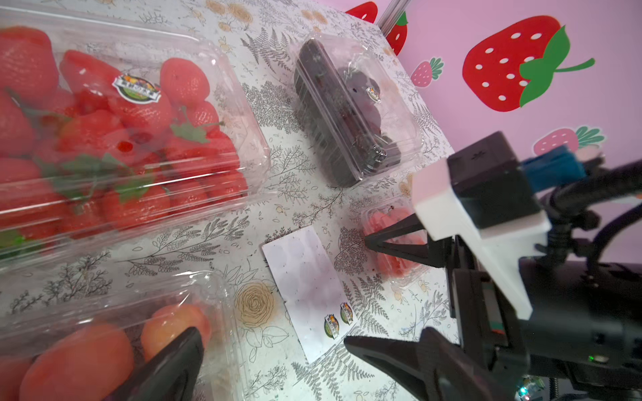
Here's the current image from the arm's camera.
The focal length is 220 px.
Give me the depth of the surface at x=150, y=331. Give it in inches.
5.5 in
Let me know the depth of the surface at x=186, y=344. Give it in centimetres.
8.4 cm
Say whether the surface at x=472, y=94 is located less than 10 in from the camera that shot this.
no
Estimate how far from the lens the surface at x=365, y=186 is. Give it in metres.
0.350 m
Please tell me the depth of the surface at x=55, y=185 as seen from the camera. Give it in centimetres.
12.6 cm
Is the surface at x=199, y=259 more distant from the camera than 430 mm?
no
